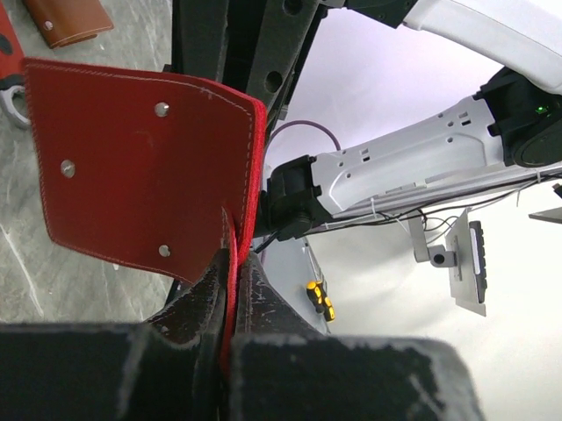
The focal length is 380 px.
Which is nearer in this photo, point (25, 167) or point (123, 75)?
point (123, 75)

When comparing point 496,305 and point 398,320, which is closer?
point 496,305

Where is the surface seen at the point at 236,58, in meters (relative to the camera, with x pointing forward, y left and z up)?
(0.183, 0.022, 0.074)

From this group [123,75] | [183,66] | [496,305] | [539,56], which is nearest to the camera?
[123,75]

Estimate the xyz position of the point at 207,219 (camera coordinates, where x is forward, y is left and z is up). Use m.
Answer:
(0.153, 0.030, -0.004)

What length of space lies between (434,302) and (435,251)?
0.386 m

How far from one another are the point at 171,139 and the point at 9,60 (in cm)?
18.7

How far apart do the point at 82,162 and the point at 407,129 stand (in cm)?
36.2

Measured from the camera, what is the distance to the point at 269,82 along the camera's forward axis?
181mm

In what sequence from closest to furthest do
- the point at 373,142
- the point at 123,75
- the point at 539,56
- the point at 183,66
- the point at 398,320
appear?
the point at 123,75 < the point at 183,66 < the point at 539,56 < the point at 373,142 < the point at 398,320

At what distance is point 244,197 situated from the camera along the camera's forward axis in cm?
13.9

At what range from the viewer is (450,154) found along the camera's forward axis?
405mm

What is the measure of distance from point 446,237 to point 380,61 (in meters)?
0.444

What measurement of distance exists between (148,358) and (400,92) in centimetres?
73.8

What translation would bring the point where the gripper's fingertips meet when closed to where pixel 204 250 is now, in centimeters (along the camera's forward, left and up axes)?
(1.1, 1.6, 0.1)

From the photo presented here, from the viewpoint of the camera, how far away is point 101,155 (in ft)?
0.501

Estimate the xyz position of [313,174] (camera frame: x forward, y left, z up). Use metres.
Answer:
(0.463, -0.038, 0.044)

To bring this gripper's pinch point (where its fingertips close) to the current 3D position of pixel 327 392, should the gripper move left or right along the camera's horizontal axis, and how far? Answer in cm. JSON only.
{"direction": "right", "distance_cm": 2.0}

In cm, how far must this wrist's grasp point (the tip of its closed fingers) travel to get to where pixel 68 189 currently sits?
8.3

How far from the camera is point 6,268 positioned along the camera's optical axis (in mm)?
222

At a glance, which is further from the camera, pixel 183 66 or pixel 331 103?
pixel 331 103

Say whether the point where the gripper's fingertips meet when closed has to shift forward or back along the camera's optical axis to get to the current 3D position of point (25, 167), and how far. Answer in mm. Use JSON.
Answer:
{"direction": "forward", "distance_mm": 103}

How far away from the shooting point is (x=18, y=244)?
0.233 meters

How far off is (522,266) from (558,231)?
0.124 metres

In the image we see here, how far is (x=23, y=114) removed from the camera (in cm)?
25.5

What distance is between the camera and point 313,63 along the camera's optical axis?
67.5 cm

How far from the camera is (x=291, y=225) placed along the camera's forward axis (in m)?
0.465
